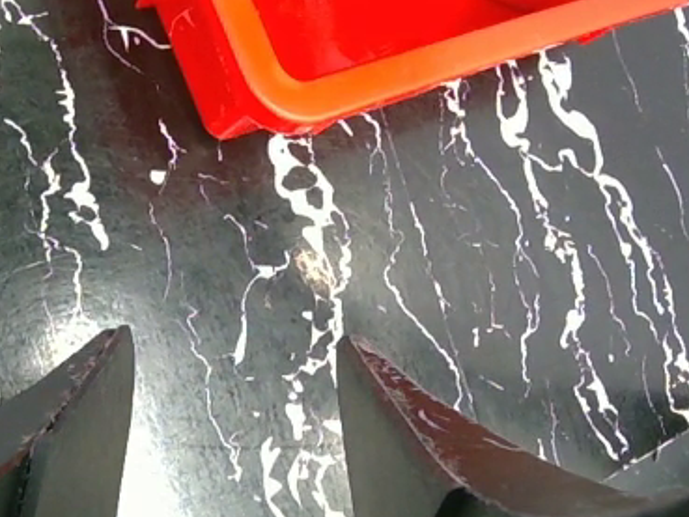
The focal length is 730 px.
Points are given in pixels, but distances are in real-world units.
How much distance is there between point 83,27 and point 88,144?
1.86 inches

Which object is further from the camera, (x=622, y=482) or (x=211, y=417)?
(x=622, y=482)

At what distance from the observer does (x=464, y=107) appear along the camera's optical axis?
1.193 feet

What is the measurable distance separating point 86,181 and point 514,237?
0.678 ft

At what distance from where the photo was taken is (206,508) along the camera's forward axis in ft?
0.881

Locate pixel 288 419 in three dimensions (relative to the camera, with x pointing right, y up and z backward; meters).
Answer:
(-0.023, -0.064, -0.291)

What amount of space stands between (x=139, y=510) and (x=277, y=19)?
0.680 feet

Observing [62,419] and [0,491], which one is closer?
[0,491]

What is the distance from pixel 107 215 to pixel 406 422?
197 millimetres

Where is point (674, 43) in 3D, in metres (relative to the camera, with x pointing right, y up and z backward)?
(0.193, 0.127, -0.455)

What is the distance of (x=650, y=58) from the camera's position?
0.442m

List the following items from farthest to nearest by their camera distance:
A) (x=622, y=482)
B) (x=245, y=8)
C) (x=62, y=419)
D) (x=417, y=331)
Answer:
(x=622, y=482)
(x=417, y=331)
(x=245, y=8)
(x=62, y=419)

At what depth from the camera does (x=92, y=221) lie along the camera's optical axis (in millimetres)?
262

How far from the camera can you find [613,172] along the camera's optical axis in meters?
0.411

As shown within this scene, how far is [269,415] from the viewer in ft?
0.942

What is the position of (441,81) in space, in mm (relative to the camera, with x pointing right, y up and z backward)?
(32, 60, -254)

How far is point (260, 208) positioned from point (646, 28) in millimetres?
277

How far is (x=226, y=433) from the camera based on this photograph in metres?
0.277

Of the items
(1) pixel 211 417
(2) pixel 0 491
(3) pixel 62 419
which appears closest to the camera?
(2) pixel 0 491

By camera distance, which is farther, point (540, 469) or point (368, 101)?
point (368, 101)

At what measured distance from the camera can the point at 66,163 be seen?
26.0 centimetres

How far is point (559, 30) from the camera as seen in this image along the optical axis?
0.286 metres

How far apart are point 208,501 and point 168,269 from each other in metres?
0.089
